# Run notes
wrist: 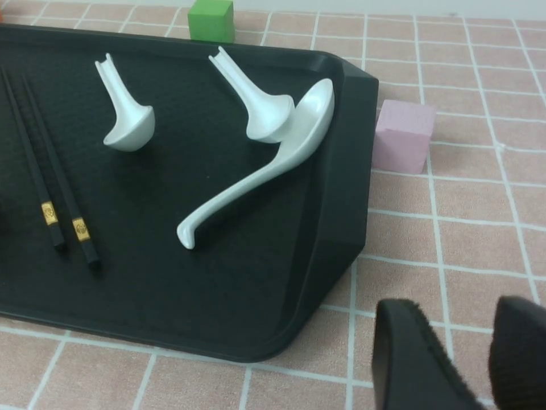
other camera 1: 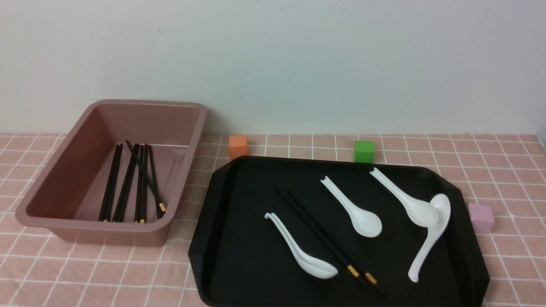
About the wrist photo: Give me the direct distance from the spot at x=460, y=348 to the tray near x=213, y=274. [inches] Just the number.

5.4

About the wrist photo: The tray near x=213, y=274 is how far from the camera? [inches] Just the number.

11.8

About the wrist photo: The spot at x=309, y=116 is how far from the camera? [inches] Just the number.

14.6

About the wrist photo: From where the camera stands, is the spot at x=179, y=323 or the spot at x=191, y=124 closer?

spot at x=179, y=323

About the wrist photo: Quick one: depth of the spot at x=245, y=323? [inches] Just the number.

10.8

